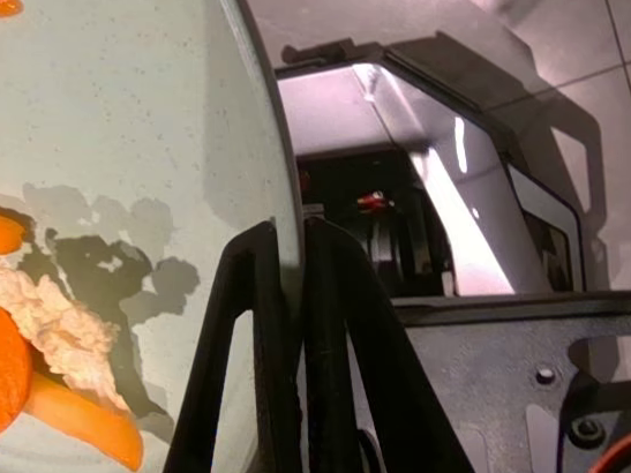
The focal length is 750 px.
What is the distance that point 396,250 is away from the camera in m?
0.921

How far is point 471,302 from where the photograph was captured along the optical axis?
32.4 cm

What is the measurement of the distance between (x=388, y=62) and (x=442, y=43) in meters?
0.207

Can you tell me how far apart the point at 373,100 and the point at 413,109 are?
0.045 metres

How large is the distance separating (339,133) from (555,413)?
0.570 m

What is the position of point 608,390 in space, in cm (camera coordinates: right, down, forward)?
(11.0, 5.9, 29.3)

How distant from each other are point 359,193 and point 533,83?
0.870 feet

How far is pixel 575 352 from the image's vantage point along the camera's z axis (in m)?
0.305

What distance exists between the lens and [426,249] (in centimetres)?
92.7

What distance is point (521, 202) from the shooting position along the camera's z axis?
841mm

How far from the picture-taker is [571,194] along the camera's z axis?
3.352 feet

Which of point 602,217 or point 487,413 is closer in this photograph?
point 487,413

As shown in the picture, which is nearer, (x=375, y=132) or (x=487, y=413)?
(x=487, y=413)

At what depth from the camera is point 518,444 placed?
1.050 feet

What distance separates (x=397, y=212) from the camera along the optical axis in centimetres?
92.5

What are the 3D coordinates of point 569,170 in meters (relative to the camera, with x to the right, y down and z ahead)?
(0.323, -0.083, 1.010)

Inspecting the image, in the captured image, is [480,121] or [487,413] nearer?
[487,413]
